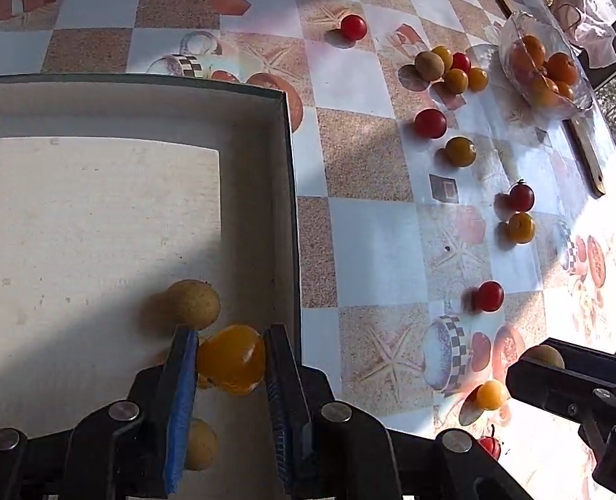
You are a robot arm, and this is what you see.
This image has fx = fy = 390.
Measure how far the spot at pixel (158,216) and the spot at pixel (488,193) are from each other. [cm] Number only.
24.4

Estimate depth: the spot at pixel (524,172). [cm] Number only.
31.5

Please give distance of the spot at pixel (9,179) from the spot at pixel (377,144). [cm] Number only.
23.8

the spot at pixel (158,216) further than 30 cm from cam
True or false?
False

